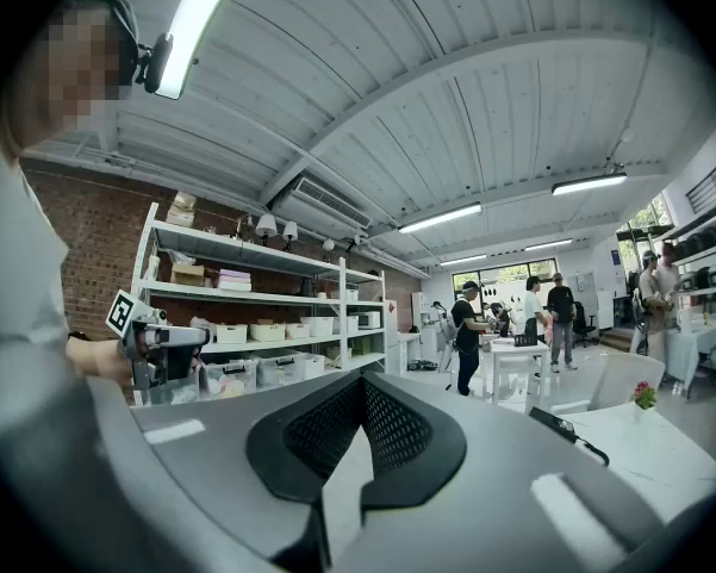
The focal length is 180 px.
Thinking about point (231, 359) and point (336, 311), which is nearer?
point (231, 359)

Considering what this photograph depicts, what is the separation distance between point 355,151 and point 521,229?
4026 mm

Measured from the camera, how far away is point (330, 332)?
2077 millimetres

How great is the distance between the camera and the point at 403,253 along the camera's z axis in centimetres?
491.8

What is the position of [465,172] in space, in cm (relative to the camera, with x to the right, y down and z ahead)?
(134.3, -144.4, 184.0)

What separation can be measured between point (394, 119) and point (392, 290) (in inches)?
150.99

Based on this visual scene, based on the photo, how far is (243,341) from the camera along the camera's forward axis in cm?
135.8

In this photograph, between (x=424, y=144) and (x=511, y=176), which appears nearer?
(x=424, y=144)

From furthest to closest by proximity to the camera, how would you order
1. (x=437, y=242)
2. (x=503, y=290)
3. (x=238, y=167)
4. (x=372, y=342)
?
(x=503, y=290)
(x=437, y=242)
(x=372, y=342)
(x=238, y=167)

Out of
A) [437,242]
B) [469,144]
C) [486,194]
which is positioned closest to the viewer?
[469,144]

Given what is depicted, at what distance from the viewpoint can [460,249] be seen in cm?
408.4

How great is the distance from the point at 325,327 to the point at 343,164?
187.7 centimetres

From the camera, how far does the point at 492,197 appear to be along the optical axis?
6.684 feet

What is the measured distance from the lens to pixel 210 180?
5.720ft

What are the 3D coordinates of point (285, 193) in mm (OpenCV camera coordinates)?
(-887, -1125, 1976)

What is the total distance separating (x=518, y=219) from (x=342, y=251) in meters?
3.665

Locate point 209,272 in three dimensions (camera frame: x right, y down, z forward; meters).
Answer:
(-1.216, -0.113, 1.242)

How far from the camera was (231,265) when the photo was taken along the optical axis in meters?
1.860

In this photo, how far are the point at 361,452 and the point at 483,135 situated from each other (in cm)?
337.5

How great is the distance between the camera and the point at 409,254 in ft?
16.379

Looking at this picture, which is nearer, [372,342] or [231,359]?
[231,359]

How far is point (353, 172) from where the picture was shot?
6.432ft

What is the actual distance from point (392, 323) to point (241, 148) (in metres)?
3.352
